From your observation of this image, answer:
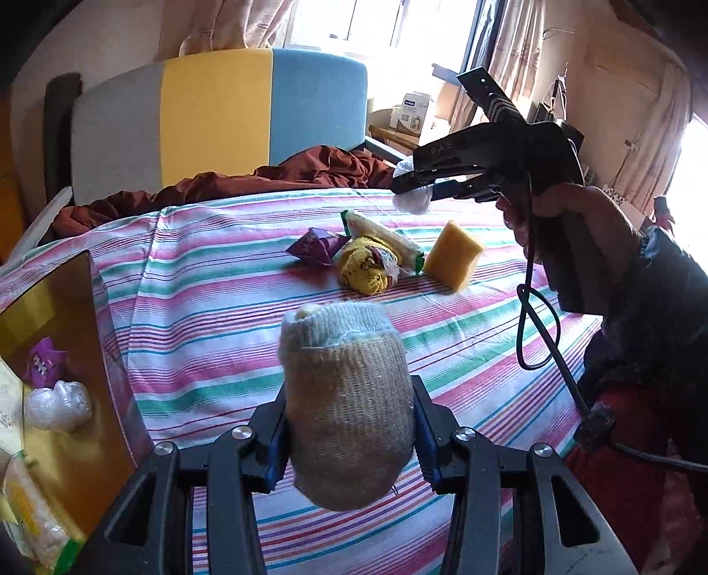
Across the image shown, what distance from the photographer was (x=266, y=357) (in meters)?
0.204

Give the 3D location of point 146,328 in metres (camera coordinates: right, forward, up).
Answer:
(-0.189, 0.197, -0.017)

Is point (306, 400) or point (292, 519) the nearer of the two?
point (306, 400)

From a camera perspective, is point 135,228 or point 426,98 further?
point 426,98

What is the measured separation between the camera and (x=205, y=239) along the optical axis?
296mm

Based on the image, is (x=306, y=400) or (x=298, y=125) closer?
(x=306, y=400)

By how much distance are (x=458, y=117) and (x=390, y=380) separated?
181.6cm

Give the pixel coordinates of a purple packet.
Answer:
[315,247]

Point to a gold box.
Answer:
[71, 354]

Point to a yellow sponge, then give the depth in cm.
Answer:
(454, 254), 30.1 cm

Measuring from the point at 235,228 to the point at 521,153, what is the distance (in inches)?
12.82

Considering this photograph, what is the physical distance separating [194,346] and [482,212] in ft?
2.010

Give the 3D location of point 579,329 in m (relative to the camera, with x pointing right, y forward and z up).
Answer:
(0.355, 0.314, -0.031)

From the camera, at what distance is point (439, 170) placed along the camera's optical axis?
19.1cm

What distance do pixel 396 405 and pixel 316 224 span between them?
12.67 inches

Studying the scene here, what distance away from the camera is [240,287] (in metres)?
0.253

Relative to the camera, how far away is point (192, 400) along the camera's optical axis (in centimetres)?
16.5

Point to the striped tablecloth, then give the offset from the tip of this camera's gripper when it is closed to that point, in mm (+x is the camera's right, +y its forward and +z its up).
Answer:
(213, 319), offset (-123, 89, 26)

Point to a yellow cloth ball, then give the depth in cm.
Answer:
[367, 266], 24.9 cm

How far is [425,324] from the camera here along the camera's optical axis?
0.266 meters

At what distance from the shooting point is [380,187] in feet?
2.230

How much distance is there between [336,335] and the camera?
0.296ft

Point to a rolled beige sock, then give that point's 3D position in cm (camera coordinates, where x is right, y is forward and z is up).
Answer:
(348, 398), at (-0.1, 8.4, -2.9)
